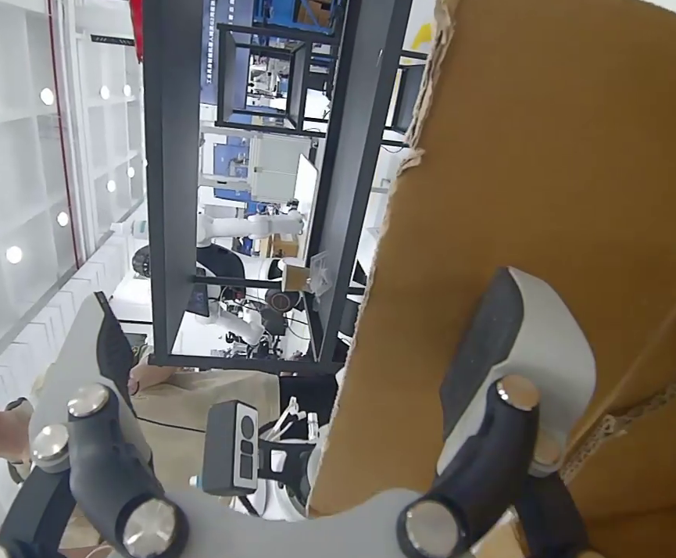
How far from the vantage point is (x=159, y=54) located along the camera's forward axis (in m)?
0.456

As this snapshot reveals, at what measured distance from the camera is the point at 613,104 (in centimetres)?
10.6

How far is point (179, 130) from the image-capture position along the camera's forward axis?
594 mm

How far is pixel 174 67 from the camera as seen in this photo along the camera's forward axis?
0.522m

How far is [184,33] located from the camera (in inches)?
21.90

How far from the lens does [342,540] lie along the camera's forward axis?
2.40 inches

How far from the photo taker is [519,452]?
2.71 inches

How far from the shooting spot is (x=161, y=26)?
444 mm

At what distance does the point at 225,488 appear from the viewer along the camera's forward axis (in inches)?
10.63
